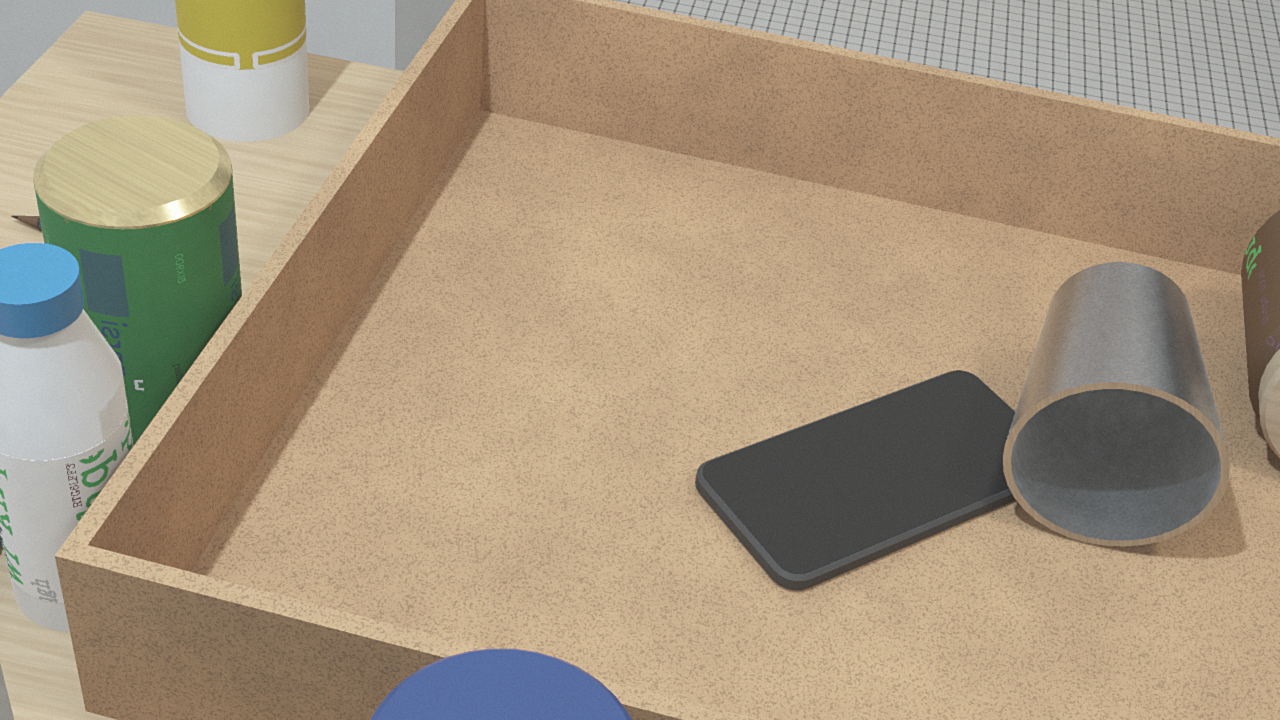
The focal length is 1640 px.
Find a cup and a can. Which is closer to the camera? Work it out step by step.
Cup: at (1117, 436), depth ~ 66.5 cm
Can: at (145, 243), depth ~ 54.7 cm
Compare the depths: 54.7 < 66.5
Closer to the camera: can
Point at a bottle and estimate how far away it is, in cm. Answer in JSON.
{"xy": [51, 419], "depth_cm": 49.8}
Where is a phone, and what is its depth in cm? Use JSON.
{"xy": [864, 479], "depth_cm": 63.8}
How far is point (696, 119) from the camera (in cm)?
80.2
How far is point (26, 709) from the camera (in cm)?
53.4
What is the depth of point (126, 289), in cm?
55.8
